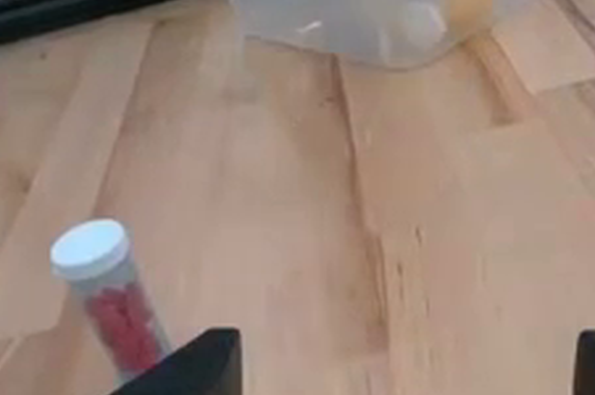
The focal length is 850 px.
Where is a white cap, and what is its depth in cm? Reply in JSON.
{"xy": [90, 251], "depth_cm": 28.8}
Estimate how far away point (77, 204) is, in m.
0.448
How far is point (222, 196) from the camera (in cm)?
42.0
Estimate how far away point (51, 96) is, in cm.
58.8
